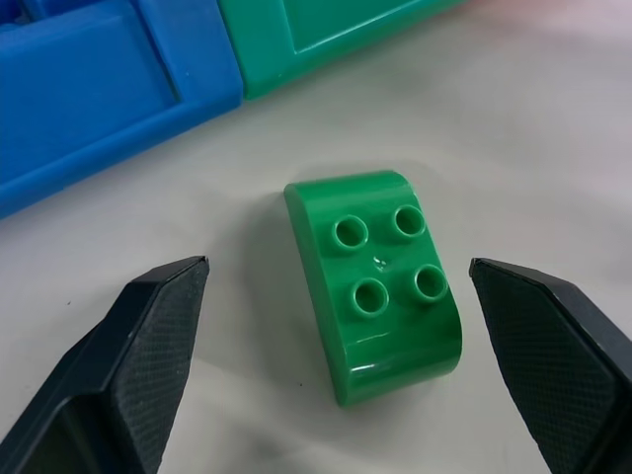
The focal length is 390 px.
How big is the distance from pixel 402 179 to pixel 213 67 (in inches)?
2.17

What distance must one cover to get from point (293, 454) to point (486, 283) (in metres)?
0.062

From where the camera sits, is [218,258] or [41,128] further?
[218,258]

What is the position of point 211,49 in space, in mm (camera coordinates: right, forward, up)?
(-23, 85, 41)

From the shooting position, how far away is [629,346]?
0.201 feet

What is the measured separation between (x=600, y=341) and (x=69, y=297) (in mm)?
112

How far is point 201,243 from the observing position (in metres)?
0.106

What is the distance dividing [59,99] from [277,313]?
0.225 ft

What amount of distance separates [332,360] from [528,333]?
0.045 m

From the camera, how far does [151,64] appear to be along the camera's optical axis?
0.263ft

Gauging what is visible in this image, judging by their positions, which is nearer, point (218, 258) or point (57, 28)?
point (57, 28)

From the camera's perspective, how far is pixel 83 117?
0.255 ft

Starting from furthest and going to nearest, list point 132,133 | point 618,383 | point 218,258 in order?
point 218,258 > point 132,133 > point 618,383

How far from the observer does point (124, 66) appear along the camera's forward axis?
78 mm

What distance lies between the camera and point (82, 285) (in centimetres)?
9.7

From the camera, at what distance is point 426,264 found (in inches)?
3.83

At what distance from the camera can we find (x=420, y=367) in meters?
0.091

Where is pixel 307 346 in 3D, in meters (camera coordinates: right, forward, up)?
(-0.002, 0.103, -0.029)

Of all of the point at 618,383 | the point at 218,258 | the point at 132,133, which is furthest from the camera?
the point at 218,258

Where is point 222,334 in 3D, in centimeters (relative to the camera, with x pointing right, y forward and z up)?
(-2.4, 10.0, -2.5)

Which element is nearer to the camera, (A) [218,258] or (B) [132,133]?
(B) [132,133]

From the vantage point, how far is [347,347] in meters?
0.088

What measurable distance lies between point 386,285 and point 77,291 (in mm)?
77
